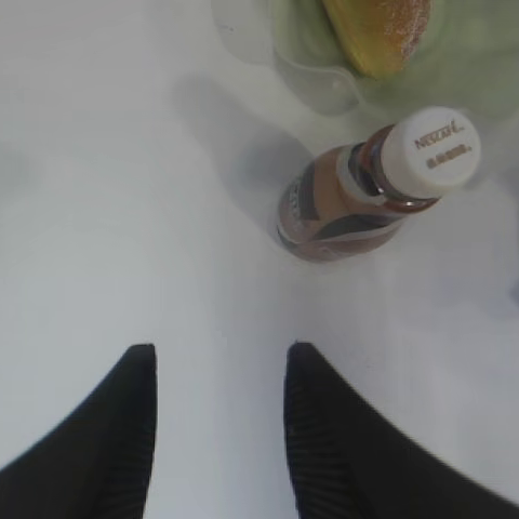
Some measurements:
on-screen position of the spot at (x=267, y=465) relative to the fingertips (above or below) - below
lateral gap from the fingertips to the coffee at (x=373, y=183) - 0.06 metres to the right
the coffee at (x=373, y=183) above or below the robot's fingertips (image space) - above
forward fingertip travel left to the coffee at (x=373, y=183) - 0.12 metres
